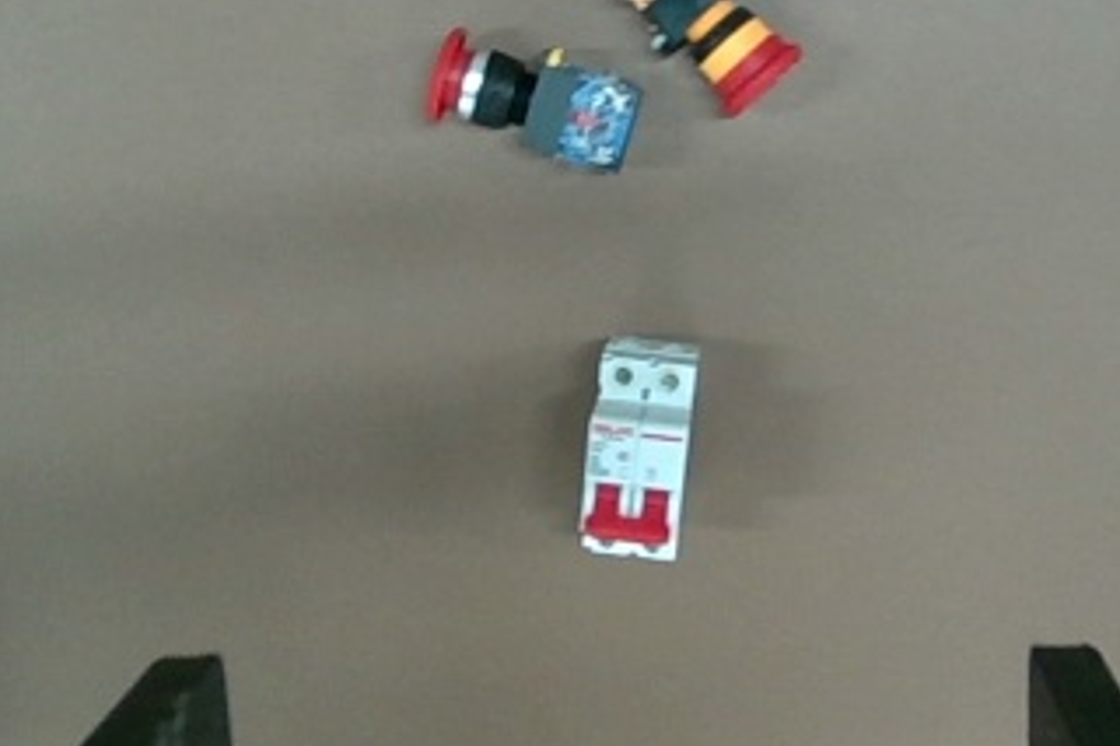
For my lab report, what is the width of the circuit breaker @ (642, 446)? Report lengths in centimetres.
about 3.6cm
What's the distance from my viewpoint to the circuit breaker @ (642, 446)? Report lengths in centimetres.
about 48.6cm
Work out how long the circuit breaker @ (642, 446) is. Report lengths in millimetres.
about 78mm
